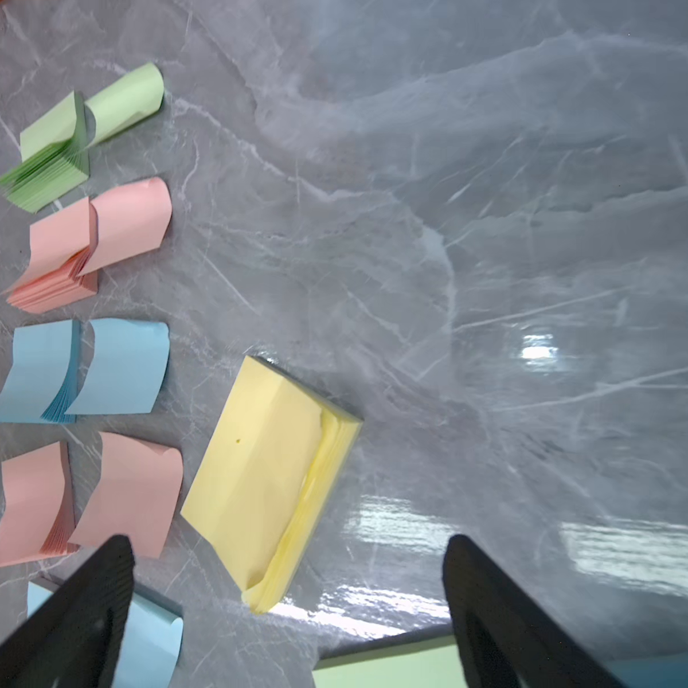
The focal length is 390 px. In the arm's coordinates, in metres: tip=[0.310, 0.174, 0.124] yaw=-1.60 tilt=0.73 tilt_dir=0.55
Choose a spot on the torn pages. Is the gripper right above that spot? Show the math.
Torn pages: pixel (126, 501)
Spot straight below the gripper: (390, 471)
Offset right in the picture ≈ -0.177 m
Offset up in the picture ≈ -0.033 m
Picture right, in the arm's axes = (cos(yaw), sin(yaw)) = (cos(-1.60), sin(-1.60)) = (-0.029, -1.000)
Picture up, in the arm's axes = (-sin(yaw), cos(yaw)) = (1.000, -0.029)
Move = offset right * picture right + offset up * picture up = -0.177 * (-0.029, -1.000) + (-0.033) * (1.000, -0.029) = (-0.028, 0.178) m
New position = tip + move = (0.310, 0.174) + (-0.028, 0.178) = (0.282, 0.352) m
Length of the move = sqrt((-0.028)^2 + 0.178^2) = 0.180 m
Lined up (within 0.02 m)? 0.180 >= 0.02, so no
